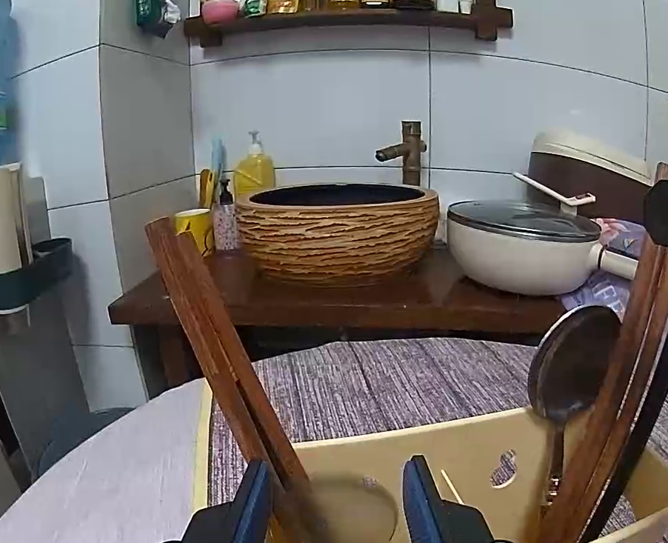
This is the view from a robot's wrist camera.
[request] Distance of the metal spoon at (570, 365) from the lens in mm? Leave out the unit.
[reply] 145
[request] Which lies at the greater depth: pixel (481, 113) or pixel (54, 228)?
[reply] pixel (481, 113)
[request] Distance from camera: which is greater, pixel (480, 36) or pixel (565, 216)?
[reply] pixel (480, 36)
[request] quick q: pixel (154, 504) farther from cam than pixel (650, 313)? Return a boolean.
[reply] True
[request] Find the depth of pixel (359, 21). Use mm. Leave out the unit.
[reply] 959
